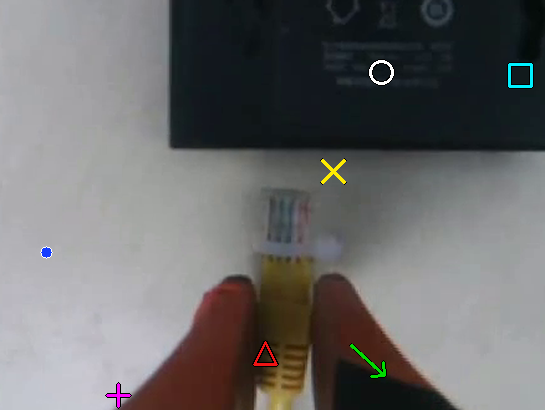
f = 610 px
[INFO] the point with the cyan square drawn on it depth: 119 millimetres
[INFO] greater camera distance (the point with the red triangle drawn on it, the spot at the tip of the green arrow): the point with the red triangle drawn on it
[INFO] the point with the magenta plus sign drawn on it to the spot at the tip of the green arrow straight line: 83 millimetres
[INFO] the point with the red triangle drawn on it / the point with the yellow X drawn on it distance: 47 millimetres
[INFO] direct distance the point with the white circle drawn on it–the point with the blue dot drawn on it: 83 millimetres
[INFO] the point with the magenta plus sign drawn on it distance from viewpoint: 146 millimetres
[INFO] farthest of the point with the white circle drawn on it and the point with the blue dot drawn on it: the point with the blue dot drawn on it
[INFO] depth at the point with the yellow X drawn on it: 142 millimetres
